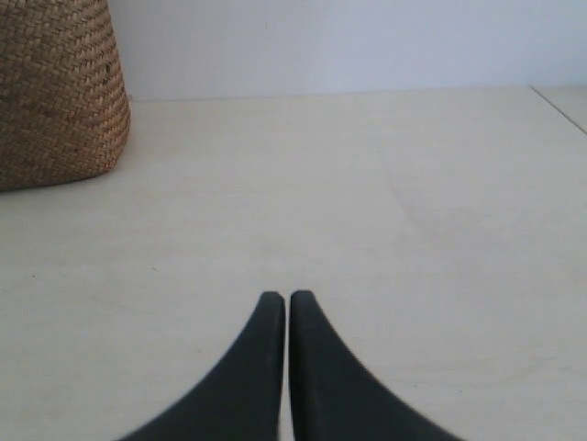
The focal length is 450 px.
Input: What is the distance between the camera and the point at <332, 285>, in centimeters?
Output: 35.7
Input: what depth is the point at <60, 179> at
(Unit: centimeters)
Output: 48.0
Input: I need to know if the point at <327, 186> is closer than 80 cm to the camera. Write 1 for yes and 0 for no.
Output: 1
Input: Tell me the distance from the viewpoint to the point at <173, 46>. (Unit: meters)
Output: 0.610
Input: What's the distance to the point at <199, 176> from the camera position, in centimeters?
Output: 49.5
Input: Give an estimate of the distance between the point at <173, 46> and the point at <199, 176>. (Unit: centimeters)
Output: 22.1
